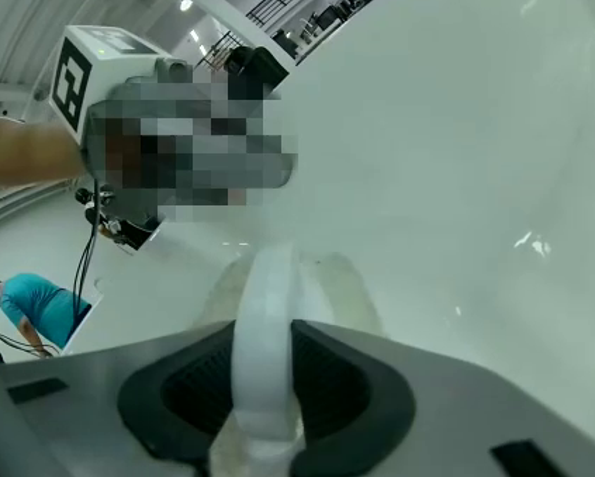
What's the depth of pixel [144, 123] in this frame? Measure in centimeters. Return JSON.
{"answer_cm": 9.8}
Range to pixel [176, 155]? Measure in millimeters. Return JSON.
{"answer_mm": 112}
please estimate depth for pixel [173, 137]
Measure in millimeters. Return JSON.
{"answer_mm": 105}
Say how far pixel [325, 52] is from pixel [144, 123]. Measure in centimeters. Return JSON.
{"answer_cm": 24.7}
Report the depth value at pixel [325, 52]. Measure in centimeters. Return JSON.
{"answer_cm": 21.7}
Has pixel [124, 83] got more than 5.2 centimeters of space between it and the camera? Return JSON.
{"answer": true}
